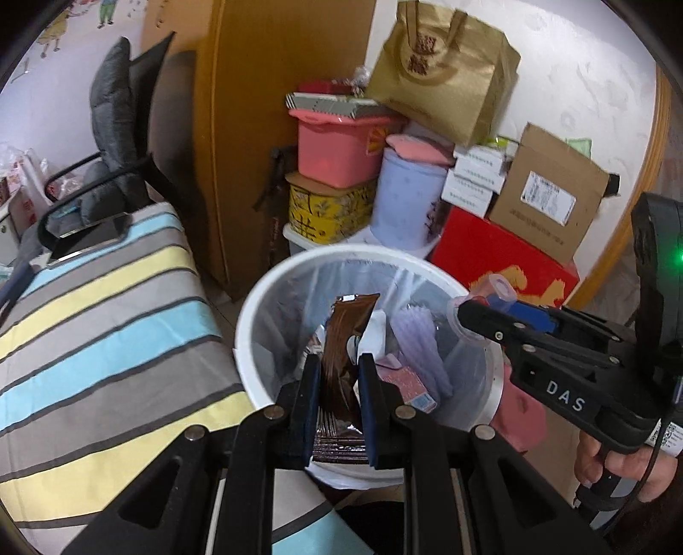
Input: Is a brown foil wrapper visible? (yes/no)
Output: yes
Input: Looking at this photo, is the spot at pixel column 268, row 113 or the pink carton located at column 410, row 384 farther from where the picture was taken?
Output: the spot at pixel column 268, row 113
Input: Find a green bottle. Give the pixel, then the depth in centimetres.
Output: This photo doesn't show any green bottle.
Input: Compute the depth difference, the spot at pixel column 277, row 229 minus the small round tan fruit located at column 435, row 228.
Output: This image doesn't seem to have a small round tan fruit in it.
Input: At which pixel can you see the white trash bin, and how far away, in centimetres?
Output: column 251, row 325, 20.1 cm
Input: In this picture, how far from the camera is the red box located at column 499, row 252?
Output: around 54.9 cm
